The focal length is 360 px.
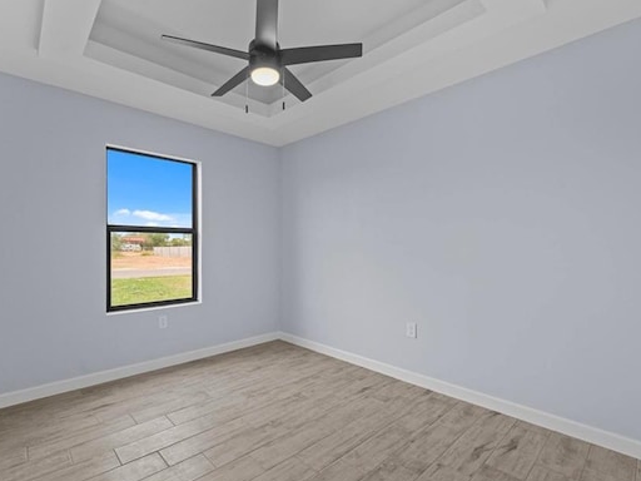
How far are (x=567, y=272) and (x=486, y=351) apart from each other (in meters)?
0.83

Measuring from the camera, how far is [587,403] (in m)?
2.36

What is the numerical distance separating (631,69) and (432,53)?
1.17 metres

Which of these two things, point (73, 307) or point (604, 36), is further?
point (73, 307)

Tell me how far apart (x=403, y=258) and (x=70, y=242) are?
9.76 feet

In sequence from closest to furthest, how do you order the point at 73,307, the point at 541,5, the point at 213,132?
the point at 541,5 < the point at 73,307 < the point at 213,132

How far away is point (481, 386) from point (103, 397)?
305cm

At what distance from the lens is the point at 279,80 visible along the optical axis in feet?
7.74

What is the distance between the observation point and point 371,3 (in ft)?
8.58

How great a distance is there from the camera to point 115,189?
11.2 feet

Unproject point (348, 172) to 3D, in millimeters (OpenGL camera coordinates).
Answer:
(297, 738, -3886)

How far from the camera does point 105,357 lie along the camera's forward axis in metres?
3.16

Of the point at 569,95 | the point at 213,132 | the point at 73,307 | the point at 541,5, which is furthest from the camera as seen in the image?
the point at 213,132

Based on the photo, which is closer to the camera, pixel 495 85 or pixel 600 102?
pixel 600 102

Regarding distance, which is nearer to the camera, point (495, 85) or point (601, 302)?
point (601, 302)

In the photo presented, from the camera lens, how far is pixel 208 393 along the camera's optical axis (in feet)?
9.63

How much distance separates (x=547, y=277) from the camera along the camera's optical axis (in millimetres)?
2546

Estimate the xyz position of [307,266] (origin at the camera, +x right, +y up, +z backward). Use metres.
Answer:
(-0.17, -0.32, -4.35)

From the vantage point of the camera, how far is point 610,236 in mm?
2311

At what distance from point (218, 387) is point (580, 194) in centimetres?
311

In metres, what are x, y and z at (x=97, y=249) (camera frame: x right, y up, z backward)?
(-2.04, -0.09, -3.14)

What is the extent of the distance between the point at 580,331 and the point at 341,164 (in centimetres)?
258

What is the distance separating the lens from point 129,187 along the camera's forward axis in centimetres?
353
